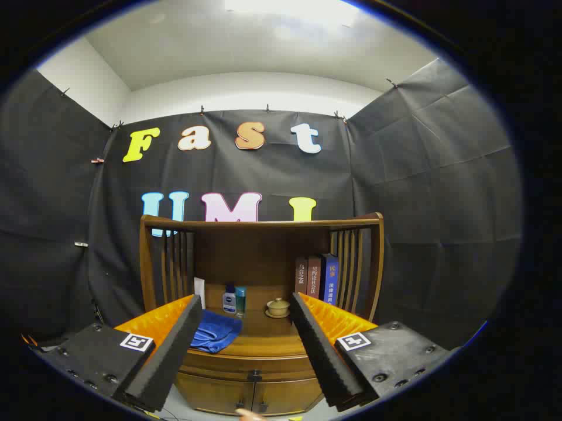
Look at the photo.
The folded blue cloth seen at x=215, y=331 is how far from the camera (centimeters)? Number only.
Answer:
37.5
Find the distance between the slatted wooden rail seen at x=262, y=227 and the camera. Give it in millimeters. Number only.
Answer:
386
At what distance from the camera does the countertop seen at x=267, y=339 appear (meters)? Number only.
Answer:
0.424
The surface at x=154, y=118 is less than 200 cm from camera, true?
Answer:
Yes
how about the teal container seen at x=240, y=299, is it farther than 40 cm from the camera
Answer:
Yes
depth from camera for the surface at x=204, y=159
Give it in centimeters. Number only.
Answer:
107.7
